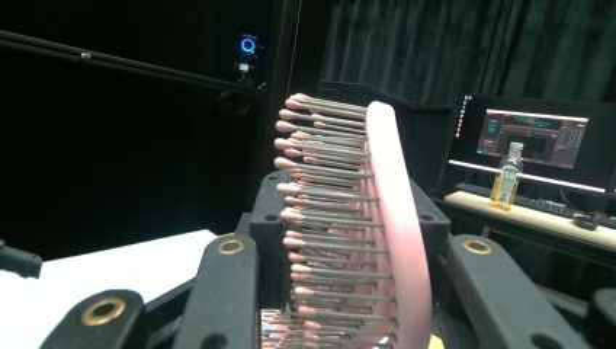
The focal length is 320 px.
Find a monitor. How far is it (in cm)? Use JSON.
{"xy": [565, 130], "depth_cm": 129.8}
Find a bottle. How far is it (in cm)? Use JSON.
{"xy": [510, 167], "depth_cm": 112.1}
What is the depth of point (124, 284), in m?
0.474
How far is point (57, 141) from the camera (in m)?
1.030
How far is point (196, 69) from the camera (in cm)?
128.8
